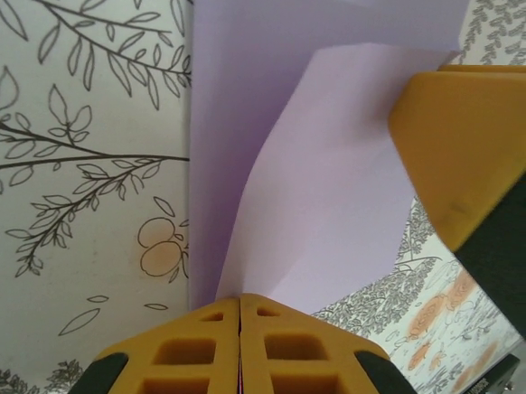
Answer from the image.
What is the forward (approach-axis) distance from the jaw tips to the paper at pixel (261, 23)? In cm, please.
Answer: 1.3 centimeters
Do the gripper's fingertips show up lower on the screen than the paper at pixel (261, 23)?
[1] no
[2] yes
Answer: 2
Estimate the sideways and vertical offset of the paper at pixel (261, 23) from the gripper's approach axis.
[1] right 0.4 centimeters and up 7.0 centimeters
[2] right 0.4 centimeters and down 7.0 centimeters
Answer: 1
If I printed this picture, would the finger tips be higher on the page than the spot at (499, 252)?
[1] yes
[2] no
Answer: 2
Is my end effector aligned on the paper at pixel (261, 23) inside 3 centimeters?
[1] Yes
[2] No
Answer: 2
